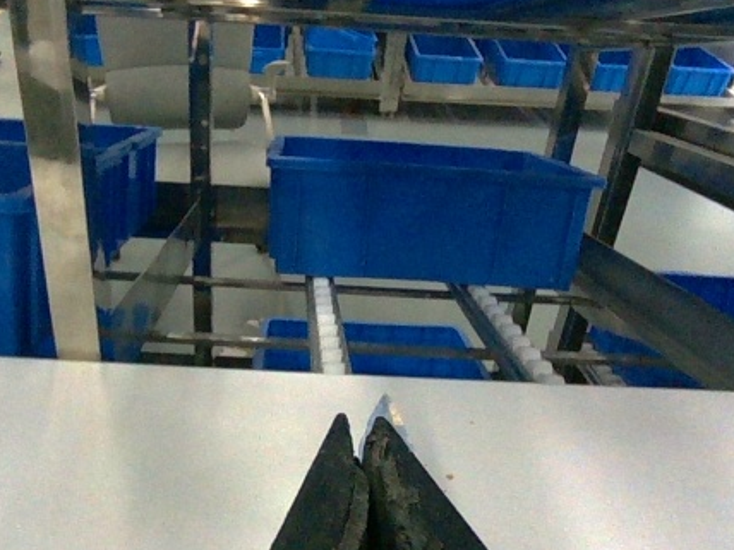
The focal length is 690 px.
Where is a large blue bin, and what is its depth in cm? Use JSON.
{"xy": [359, 208], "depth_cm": 94.4}
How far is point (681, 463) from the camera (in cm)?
50.6
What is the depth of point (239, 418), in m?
0.516
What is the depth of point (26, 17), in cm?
43.6
